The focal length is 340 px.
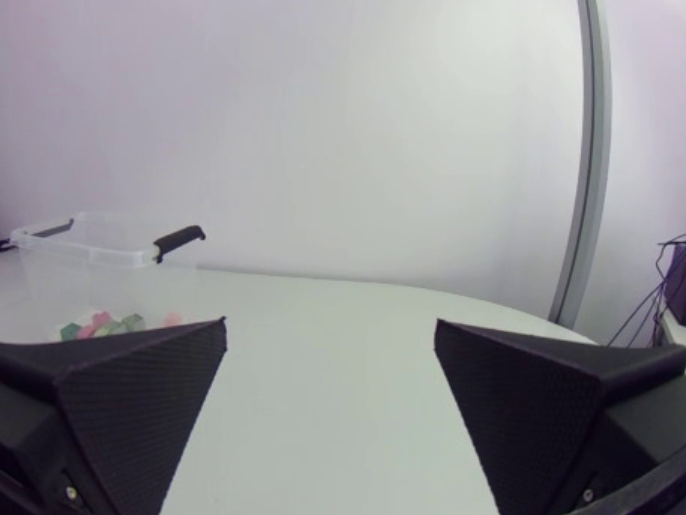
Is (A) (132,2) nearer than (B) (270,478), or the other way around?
(B) (270,478)

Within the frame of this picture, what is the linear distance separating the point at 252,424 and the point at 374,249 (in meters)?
0.538

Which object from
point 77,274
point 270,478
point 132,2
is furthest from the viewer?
point 132,2

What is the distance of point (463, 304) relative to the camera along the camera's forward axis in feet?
2.355

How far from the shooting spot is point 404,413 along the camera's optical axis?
0.379m

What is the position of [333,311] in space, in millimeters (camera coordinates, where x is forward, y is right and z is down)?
(641, -17, 102)

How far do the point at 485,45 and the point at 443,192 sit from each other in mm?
393

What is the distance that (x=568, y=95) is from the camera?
2.312ft

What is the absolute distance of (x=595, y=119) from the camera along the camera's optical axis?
0.516 m

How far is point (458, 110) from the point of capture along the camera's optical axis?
71.3 centimetres

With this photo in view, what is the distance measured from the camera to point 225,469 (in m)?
0.270

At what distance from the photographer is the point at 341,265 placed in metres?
0.812

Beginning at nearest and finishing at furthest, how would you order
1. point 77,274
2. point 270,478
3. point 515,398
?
point 515,398 < point 270,478 < point 77,274

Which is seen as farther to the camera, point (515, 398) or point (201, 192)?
point (201, 192)

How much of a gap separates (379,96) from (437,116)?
143mm

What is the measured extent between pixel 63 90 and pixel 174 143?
42.9cm

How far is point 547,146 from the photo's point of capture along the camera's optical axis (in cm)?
74.6

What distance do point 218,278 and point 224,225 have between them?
125mm

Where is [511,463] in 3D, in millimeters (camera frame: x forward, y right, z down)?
(67, 42, 52)

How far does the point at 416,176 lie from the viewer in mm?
757

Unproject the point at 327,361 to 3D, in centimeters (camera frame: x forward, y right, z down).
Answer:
(48.0, -2.1, 15.0)

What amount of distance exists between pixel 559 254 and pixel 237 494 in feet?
3.128
